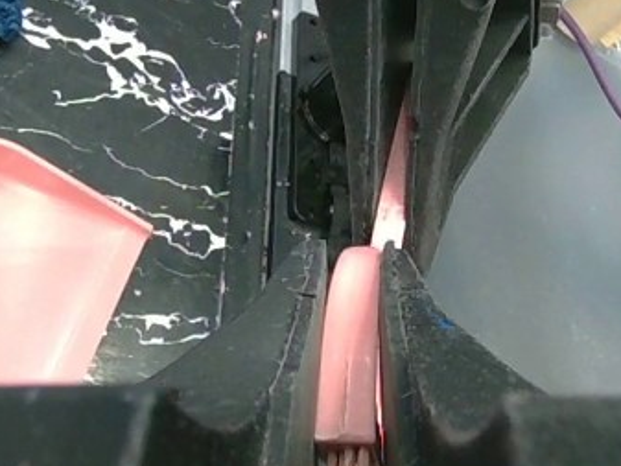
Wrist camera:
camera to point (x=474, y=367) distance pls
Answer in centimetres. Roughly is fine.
About 8 cm.
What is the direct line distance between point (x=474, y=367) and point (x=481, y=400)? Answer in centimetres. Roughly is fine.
roughly 1 cm
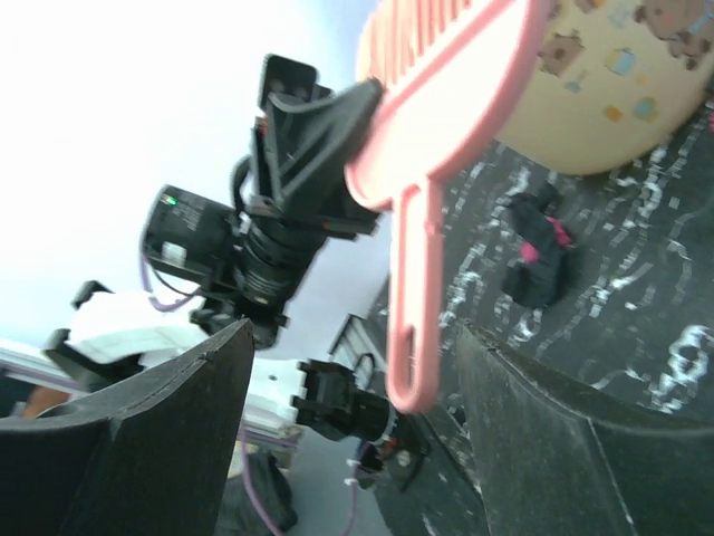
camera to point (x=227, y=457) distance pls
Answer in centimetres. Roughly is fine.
About 12 cm.
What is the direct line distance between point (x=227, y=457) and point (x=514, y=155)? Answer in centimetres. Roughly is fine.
roughly 59 cm
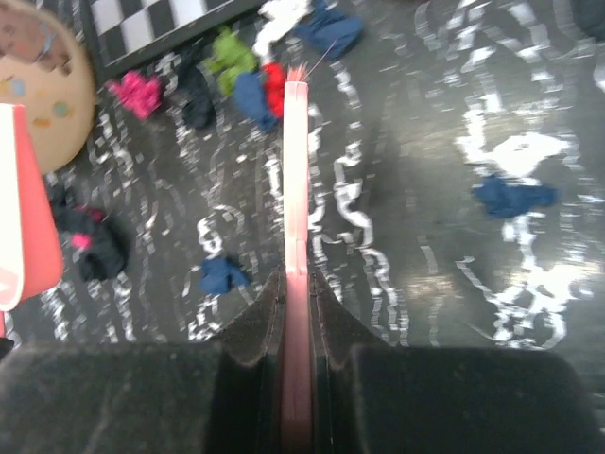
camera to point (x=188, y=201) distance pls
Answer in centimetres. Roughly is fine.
About 42 cm.
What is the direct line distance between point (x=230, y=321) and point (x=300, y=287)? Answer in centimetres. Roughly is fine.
roughly 32 cm
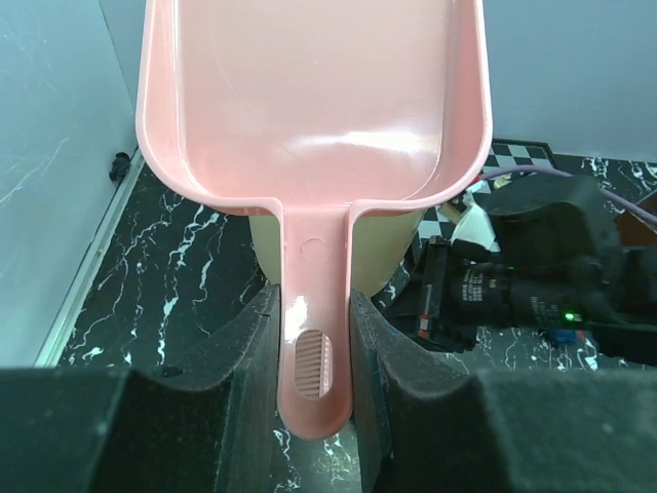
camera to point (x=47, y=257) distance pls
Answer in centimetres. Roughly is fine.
About 52 cm.
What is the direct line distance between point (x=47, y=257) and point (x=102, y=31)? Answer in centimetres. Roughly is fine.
roughly 36 cm
